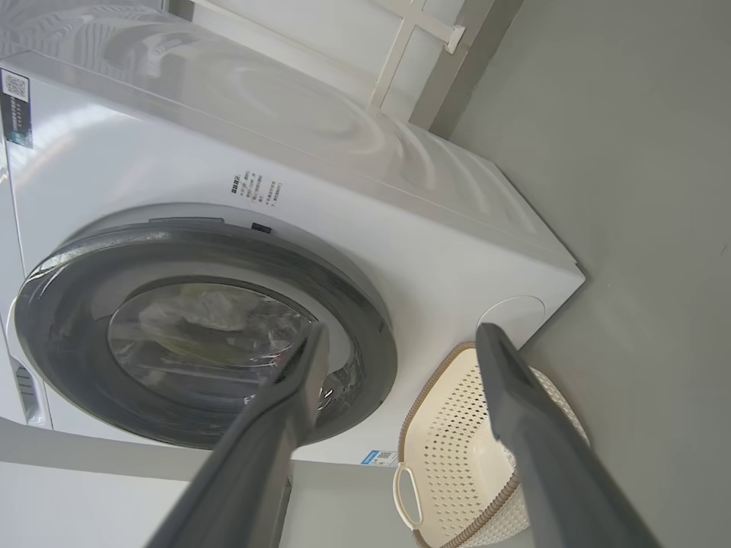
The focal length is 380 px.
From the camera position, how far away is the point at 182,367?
23.11 inches

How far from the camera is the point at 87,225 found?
0.380 meters

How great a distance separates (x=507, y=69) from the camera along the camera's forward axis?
32.62 inches

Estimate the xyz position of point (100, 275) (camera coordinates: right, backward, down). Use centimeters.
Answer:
(-26.7, -38.6, 0.2)

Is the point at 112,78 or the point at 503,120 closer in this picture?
the point at 112,78

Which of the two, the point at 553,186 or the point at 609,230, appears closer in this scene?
the point at 609,230

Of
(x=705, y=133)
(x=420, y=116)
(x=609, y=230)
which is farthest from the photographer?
(x=420, y=116)

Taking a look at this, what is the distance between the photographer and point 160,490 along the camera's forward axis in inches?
58.56

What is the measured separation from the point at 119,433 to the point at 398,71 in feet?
3.461

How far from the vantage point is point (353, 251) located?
420 mm

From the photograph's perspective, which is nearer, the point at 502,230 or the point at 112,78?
the point at 112,78

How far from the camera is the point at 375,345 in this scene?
457 mm

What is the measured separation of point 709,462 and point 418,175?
426 mm

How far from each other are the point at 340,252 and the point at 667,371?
0.370m

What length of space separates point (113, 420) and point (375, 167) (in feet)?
1.681

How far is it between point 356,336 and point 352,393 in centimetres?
12.3

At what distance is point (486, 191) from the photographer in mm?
572

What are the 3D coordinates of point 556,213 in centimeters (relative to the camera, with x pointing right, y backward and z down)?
(30.6, -57.8, -9.7)

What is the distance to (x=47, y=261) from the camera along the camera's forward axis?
36.5 cm

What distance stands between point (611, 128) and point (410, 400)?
0.521 meters

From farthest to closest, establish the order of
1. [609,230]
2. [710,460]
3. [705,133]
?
[609,230] → [705,133] → [710,460]

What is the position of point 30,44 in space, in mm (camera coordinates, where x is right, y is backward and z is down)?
(-305, -337, -209)

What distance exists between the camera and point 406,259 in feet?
1.412
